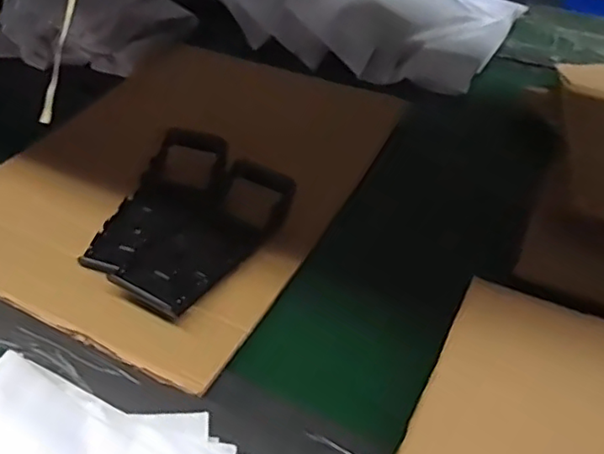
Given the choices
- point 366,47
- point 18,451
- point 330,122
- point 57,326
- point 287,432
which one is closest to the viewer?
point 18,451

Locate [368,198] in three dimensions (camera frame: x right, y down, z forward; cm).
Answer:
(10.8, -4.8, 109.4)

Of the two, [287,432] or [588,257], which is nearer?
[287,432]

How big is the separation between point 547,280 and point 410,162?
16.80 inches

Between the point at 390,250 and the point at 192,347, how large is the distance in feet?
2.02

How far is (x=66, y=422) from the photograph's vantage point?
1.259ft

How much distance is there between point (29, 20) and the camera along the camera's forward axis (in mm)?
945

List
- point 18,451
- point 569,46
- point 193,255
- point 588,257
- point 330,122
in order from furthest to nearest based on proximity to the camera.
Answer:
point 569,46, point 330,122, point 588,257, point 193,255, point 18,451

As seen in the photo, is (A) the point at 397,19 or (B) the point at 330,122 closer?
(B) the point at 330,122

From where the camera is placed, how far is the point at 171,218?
645 millimetres

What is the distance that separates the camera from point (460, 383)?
46.9 cm

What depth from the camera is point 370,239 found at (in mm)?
1101

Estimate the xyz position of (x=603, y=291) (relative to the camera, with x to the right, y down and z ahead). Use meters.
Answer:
(0.279, 0.061, 0.636)

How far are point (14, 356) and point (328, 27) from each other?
77.4cm

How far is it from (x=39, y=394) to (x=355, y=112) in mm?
536

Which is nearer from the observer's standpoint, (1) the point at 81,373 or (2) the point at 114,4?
(1) the point at 81,373

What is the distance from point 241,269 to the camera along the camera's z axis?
59.9 centimetres

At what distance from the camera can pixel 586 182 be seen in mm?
688

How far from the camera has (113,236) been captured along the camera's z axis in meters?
0.62

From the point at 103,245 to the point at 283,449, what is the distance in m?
0.28

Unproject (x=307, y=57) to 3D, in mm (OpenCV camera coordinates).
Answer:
(6, -274, 1031)

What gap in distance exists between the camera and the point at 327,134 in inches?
31.10

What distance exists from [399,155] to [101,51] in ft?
1.65
